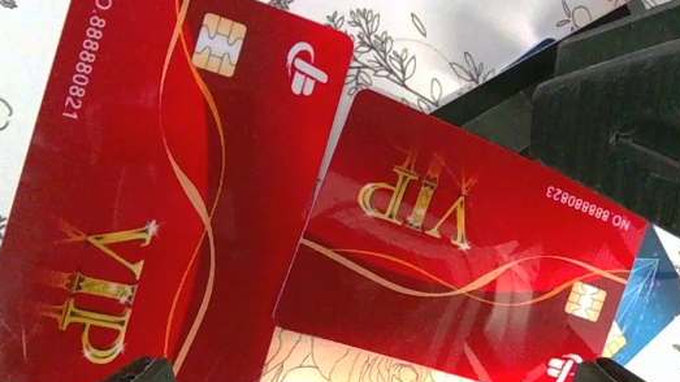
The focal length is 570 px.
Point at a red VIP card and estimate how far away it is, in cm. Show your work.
Position in the image: (167, 192)
Edges: (26, 162), (298, 239)
Size in the image = sqrt((298 - 26)^2 + (239 - 162)^2) = 283 px
True size: about 5.3 cm
Distance from the camera = focal length * true size / size in the image = 570 * 5.3 / 283 = 10.7 cm
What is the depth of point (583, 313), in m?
0.140
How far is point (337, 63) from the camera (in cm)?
11.9
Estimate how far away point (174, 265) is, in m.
0.112
